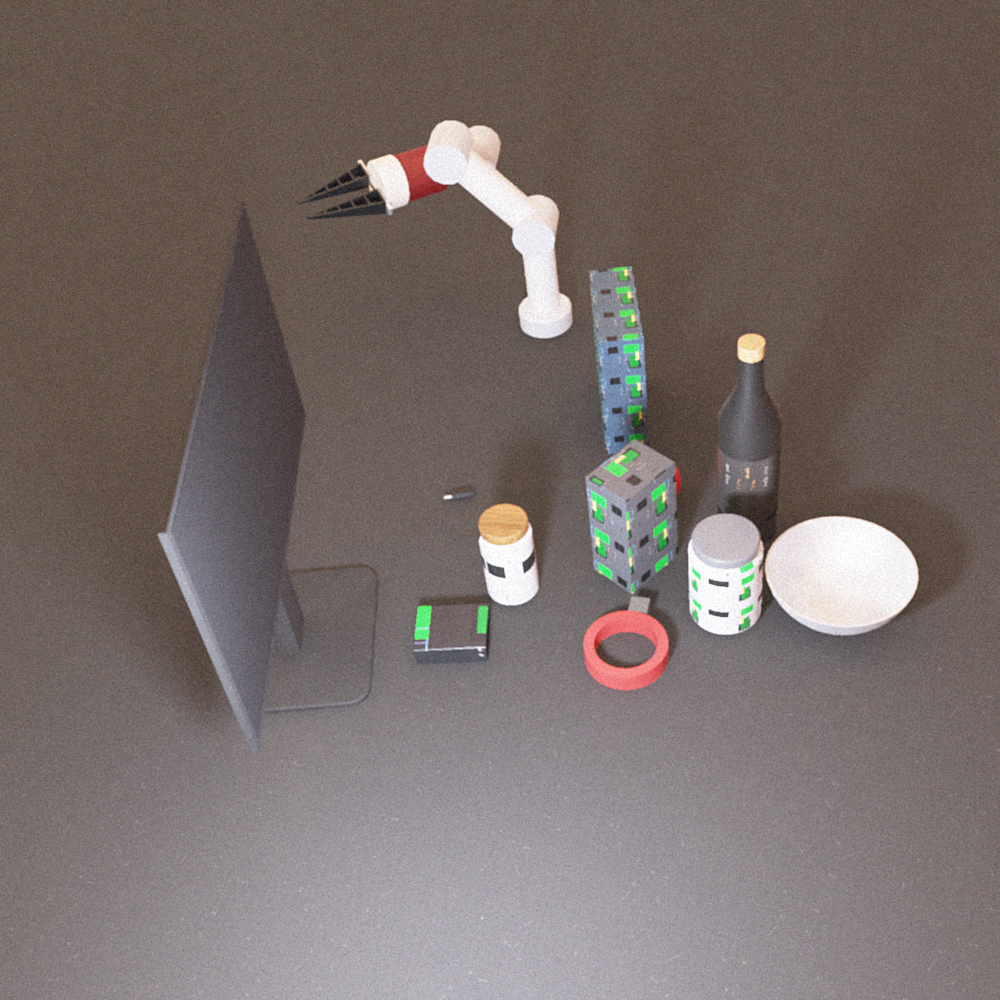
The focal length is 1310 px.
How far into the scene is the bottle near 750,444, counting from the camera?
It's roughly 5.1ft from the lens.
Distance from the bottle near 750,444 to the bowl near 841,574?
0.7ft
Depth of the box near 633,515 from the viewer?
That's 5.1ft.
